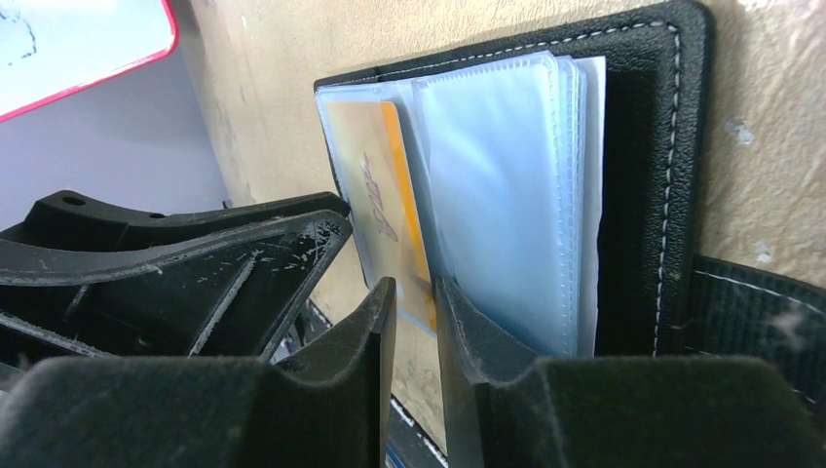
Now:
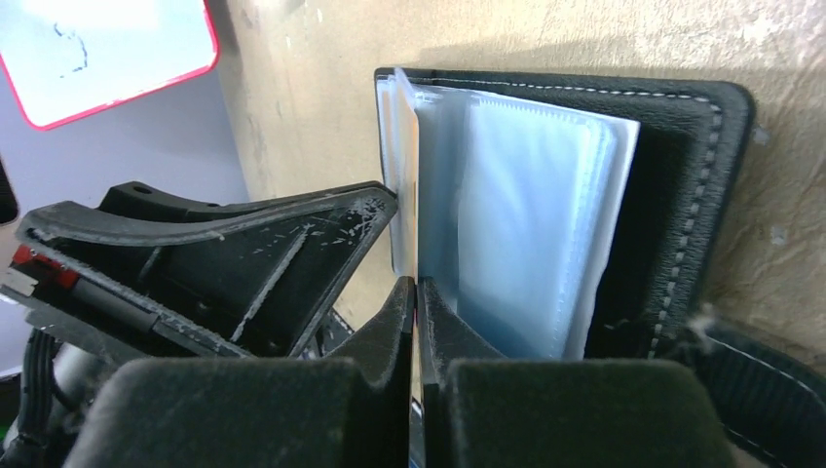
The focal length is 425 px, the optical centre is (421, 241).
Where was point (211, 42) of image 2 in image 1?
[169, 23]
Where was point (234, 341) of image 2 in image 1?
hidden
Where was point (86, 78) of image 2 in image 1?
[35, 65]
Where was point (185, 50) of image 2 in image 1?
[141, 32]
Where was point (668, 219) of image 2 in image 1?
moved
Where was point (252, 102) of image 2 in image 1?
[217, 87]
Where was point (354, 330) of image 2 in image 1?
[331, 324]
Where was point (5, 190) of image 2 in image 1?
out of view
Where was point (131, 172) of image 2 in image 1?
[97, 163]
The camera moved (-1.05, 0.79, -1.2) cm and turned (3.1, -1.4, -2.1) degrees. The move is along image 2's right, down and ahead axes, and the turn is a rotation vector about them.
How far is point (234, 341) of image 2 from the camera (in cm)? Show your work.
In image 1: hidden, so can't triangulate
Depth ≈ 15.6 cm
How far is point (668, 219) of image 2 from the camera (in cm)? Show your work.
In image 1: it moved, so can't triangulate
Depth ≈ 8.9 cm
